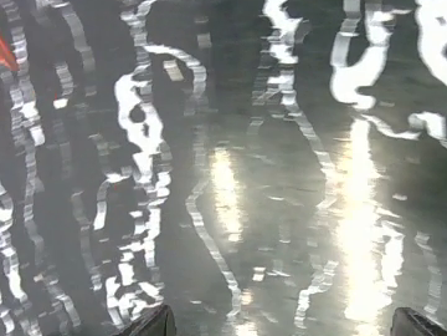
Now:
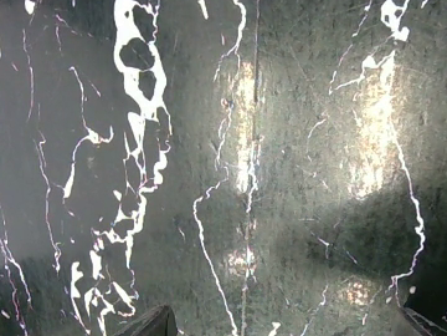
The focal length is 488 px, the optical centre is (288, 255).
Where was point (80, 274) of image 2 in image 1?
[117, 285]
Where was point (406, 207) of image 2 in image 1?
[317, 158]
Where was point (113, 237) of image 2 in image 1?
[135, 247]
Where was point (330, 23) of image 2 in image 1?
[249, 64]
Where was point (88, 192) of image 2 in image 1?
[115, 219]
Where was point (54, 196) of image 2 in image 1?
[89, 231]
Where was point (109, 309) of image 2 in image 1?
[141, 305]
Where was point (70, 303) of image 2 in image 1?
[107, 314]
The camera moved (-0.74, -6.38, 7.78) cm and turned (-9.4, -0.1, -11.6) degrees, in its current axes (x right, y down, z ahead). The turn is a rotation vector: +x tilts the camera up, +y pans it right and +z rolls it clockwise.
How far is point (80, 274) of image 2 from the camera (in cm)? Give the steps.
In image 1: (117, 285)
Lens distortion: small
With the camera's turn undone = (117, 285) rotated by (9.4, 0.1, 11.6) degrees = (122, 170)
Disparity in y = 170 - 274 = -104 px
Pixels from centre = 170 - 255 = -85 px
Depth = (focal length × move down - pixels from centre × move ahead) / disparity = (488 × (-6.38) - (-85) × 7.78) / (-104) = (-3113.44 - (-661.3)) / (-104) = -2452.14 / (-104) = 23.6 cm
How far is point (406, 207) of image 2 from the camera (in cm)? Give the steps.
In image 1: (317, 158)
Lens distortion: small
With the camera's turn undone = (317, 158) rotated by (9.4, 0.1, 11.6) degrees = (347, 80)
Disparity in y = 80 - 207 = -127 px
Pixels from centre = 80 - 255 = -175 px
Depth = (focal length × move down - pixels from centre × move ahead) / disparity = (488 × (-6.38) - (-175) × 7.78) / (-127) = (-3113.44 - (-1361.5)) / (-127) = -1751.94 / (-127) = 13.8 cm
